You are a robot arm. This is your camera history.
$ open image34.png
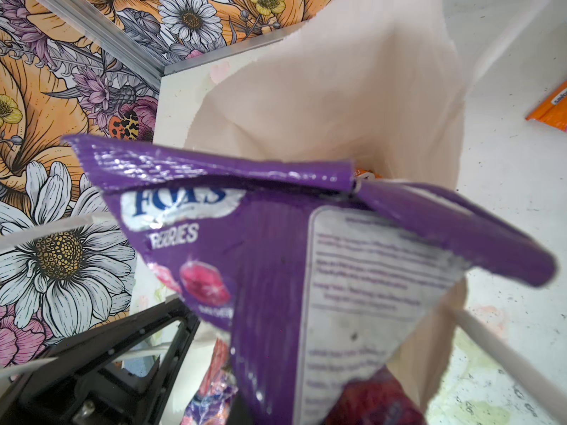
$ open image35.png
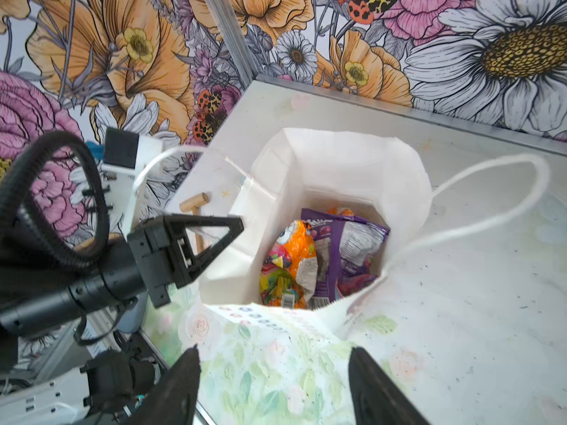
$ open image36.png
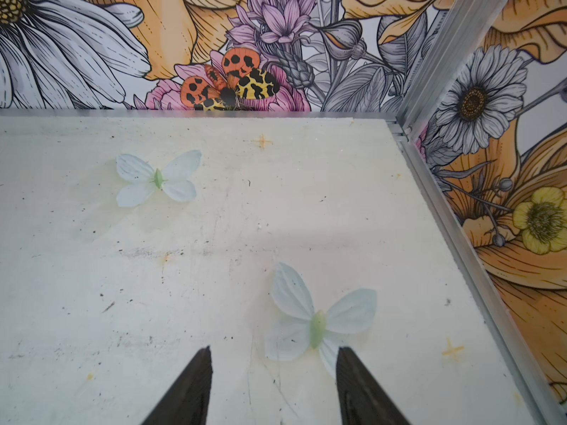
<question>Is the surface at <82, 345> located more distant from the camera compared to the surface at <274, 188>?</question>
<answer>nope</answer>
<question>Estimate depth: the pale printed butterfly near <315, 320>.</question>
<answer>8.5 inches</answer>
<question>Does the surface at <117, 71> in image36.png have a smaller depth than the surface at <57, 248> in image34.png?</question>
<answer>yep</answer>
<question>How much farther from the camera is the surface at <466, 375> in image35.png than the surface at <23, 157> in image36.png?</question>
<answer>2.7 inches</answer>
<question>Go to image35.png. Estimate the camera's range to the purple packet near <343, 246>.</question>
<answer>12.7 inches</answer>
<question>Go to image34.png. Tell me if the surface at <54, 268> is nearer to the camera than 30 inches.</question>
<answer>yep</answer>
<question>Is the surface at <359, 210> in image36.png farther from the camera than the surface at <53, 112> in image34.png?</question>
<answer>nope</answer>
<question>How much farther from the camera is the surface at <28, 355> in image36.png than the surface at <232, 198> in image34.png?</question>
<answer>4.4 inches</answer>
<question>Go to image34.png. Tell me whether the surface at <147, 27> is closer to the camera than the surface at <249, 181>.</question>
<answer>nope</answer>
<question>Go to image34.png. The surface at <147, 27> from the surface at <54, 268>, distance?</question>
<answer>20.2 inches</answer>
